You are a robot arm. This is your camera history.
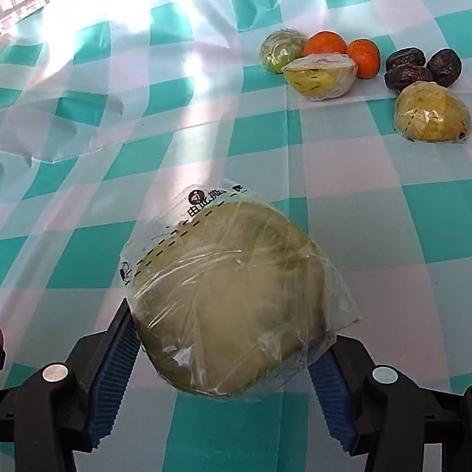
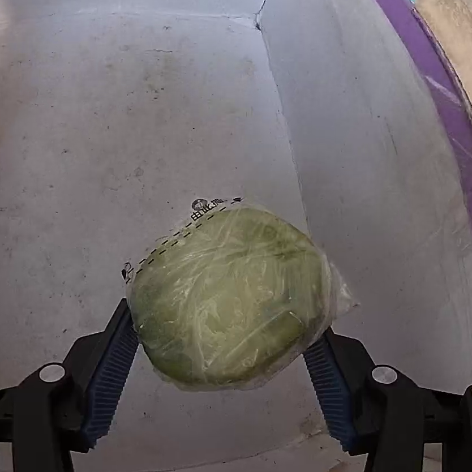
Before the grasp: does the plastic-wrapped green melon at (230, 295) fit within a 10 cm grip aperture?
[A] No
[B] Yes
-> B
